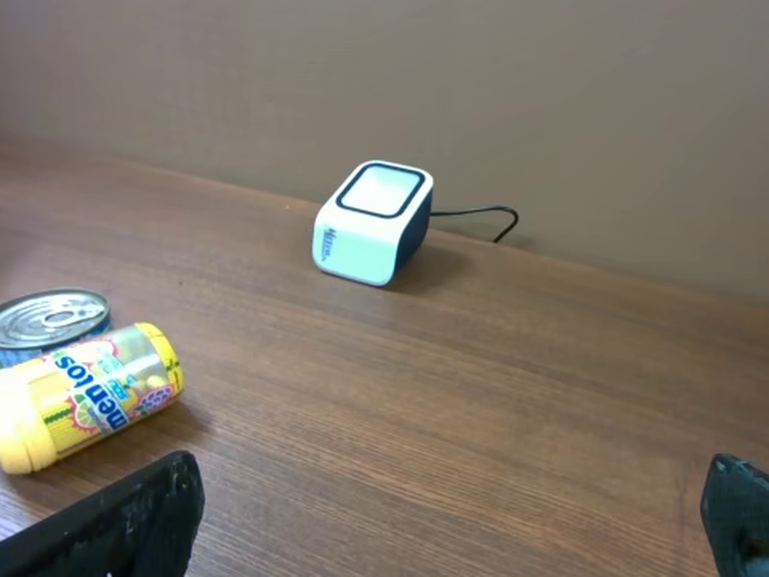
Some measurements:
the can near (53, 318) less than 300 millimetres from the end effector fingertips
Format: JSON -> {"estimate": false}
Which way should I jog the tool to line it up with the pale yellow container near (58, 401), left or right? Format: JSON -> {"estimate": "left"}
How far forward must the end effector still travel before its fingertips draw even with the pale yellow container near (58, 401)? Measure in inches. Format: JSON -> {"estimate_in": 5.9}
